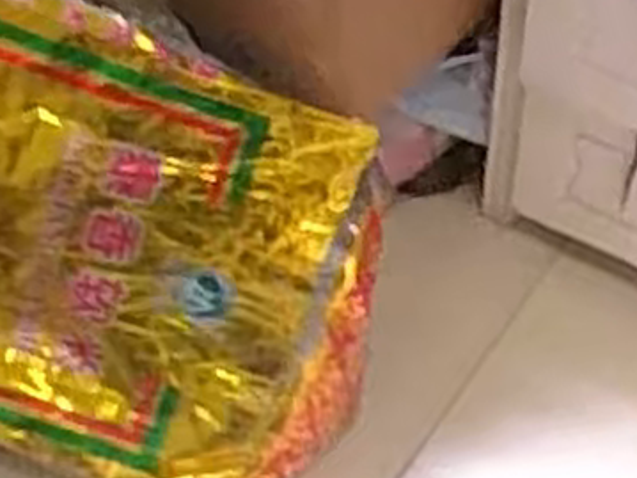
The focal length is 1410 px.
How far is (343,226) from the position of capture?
1.22 m

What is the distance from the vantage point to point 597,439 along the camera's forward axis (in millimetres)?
1285

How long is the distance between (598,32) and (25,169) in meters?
0.50

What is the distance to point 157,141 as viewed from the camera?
46.85 inches

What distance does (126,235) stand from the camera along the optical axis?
1.22 meters

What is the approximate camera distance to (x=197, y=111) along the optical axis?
1.18m

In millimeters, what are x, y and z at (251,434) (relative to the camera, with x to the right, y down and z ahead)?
(-60, 172, 1243)

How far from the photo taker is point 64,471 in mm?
1281

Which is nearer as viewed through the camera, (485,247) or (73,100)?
(73,100)

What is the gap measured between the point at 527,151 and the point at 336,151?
220 mm

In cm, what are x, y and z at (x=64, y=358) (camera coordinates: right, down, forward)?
(-22.6, 10.6, 125.5)

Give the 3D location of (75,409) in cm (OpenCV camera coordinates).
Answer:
(-21.7, 15.2, 125.4)

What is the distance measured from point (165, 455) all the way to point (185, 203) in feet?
0.75

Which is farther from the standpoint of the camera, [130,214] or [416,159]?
[416,159]

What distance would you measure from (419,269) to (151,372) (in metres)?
0.31

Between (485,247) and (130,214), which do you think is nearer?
(130,214)

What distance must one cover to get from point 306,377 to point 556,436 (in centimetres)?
24.5

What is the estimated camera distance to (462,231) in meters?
1.43

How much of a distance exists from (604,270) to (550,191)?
0.10 m

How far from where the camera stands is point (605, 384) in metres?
1.31

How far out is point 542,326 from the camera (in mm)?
1363
